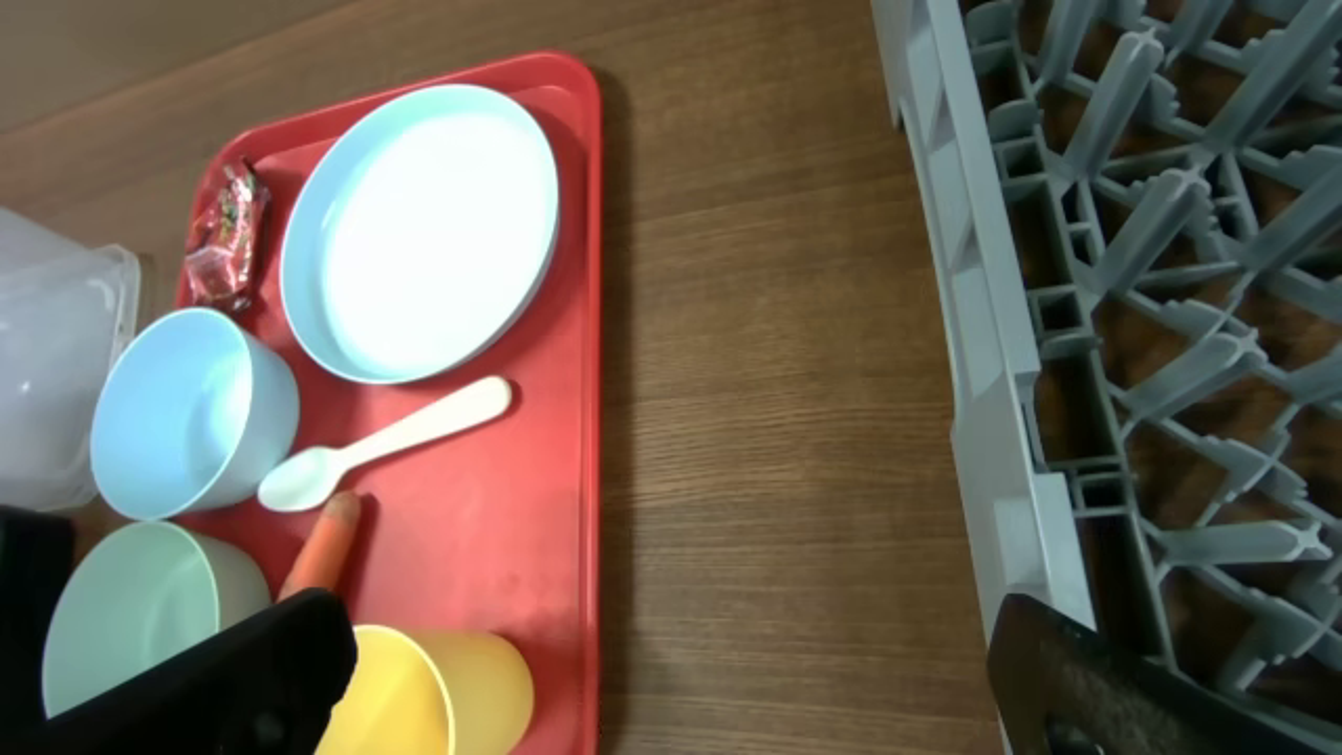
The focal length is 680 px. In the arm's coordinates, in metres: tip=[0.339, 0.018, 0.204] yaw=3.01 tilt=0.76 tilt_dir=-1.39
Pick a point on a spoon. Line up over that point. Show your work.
Spoon: at (300, 483)
Where the gripper would land: (803, 593)
Error right in the picture: about -0.271 m
Error up in the picture: about 0.055 m
Picture right, in the arm's axes = (cos(yaw), sin(yaw)) = (cos(3.01), sin(3.01)) = (-0.991, 0.131)
Picture up, in the arm's axes = (-sin(yaw), cos(yaw)) = (-0.131, -0.991)
Move = error right * picture right + error up * picture up = -0.271 * (-0.991, 0.131) + 0.055 * (-0.131, -0.991) = (0.261, -0.090) m
Target = tip + move = (0.339, 0.018) + (0.261, -0.090) = (0.600, -0.072) m
Distance to move = sqrt(0.261^2 + (-0.090)^2) = 0.276 m
Lined up before the move (within 0.02 m)? 0.276 >= 0.02, so no
